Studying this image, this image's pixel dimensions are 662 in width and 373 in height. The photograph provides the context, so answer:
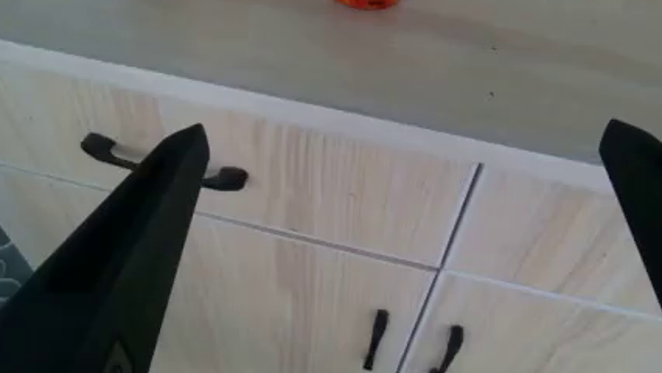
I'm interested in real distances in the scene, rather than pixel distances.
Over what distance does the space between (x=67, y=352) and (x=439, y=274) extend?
1.225ft

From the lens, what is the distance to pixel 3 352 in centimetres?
6.8

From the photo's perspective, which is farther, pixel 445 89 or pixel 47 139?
pixel 47 139

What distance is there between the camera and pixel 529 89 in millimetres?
301

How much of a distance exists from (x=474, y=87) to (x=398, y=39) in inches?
2.38

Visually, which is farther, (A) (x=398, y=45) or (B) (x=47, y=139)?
(B) (x=47, y=139)

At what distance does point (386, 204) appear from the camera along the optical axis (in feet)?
1.147

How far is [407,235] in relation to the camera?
37.7cm

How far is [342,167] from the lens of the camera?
328mm

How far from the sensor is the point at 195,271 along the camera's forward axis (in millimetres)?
559

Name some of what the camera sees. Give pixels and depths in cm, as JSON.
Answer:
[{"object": "cabinet doors", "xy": [327, 269], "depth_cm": 46.5}]

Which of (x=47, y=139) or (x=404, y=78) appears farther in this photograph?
(x=47, y=139)

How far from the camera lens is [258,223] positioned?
426mm

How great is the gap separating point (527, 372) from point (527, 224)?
292 mm

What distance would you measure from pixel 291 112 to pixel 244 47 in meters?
0.057

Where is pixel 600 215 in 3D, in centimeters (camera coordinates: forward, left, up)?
(31.0, -17.2, -1.8)

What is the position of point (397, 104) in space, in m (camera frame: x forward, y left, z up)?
(0.291, -0.039, 0.048)

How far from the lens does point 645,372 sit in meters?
0.480
